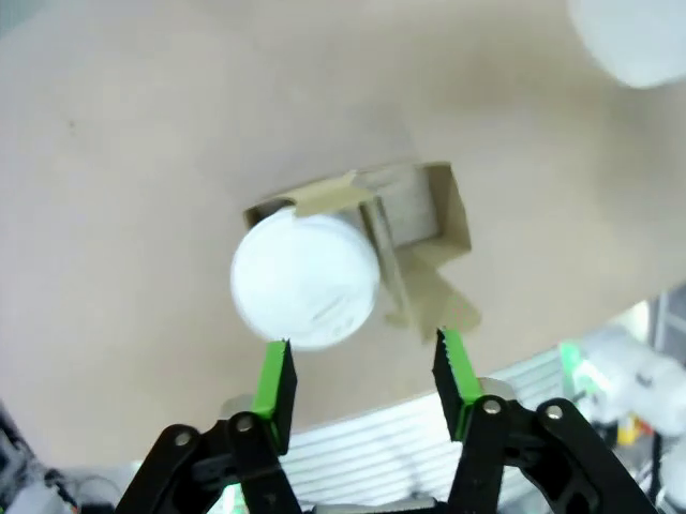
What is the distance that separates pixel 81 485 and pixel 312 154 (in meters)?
2.036

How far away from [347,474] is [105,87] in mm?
714

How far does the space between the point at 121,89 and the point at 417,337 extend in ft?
1.433

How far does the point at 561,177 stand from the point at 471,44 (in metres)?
0.190

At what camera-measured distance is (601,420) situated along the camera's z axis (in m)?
0.617

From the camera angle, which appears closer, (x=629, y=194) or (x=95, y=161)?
(x=95, y=161)

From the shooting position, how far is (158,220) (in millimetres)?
381

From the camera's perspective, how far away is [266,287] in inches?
8.82

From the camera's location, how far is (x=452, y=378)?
11.7 centimetres

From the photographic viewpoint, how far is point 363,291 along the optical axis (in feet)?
0.761

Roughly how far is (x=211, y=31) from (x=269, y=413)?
38.8cm

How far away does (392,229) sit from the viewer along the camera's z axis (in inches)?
16.10

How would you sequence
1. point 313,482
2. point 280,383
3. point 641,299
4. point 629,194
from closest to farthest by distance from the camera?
point 280,383
point 629,194
point 641,299
point 313,482

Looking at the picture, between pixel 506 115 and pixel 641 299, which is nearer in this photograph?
pixel 506 115

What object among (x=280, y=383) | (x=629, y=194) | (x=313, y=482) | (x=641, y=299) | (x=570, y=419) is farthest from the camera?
(x=313, y=482)

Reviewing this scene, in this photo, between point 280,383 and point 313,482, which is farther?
point 313,482

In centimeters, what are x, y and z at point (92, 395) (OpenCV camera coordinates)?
(-33.0, 17.6, 41.9)

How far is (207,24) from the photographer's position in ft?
1.110

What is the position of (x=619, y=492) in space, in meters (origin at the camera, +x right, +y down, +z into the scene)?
(0.064, 0.053, 0.062)

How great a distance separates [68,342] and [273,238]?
1.231 ft

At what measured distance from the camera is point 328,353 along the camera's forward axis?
0.435 meters

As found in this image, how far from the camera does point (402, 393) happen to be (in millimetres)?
457

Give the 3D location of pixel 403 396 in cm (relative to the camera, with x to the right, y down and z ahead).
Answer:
(7.5, 16.6, 45.9)
